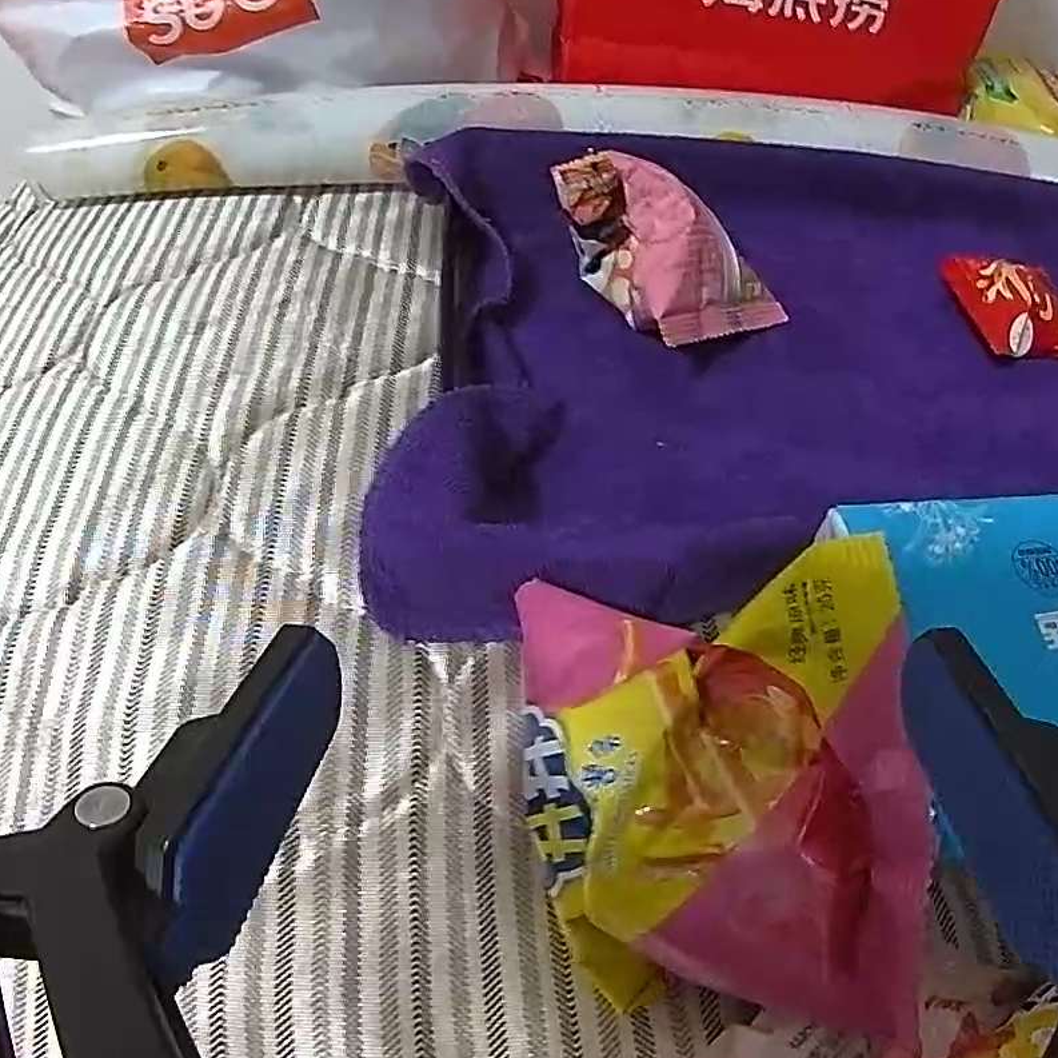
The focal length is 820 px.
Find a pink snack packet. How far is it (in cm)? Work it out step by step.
Pixel: (674, 264)
Opposite edges: (581, 156), (716, 340)
Size in the image = sqrt((716 - 581)^2 + (340 - 156)^2) = 228 px
Real size ≈ 7.8 cm
Depth = focal length * real size / size in the image = 820 * 7.8 / 228 = 28.1 cm
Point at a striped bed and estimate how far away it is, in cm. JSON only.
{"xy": [75, 503], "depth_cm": 22.0}
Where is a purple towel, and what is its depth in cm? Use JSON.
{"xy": [807, 410], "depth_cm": 28.2}
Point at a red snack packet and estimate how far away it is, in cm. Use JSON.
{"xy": [1014, 312], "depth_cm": 30.6}
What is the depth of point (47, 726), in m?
0.170
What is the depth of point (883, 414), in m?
0.286
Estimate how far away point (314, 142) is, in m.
0.321
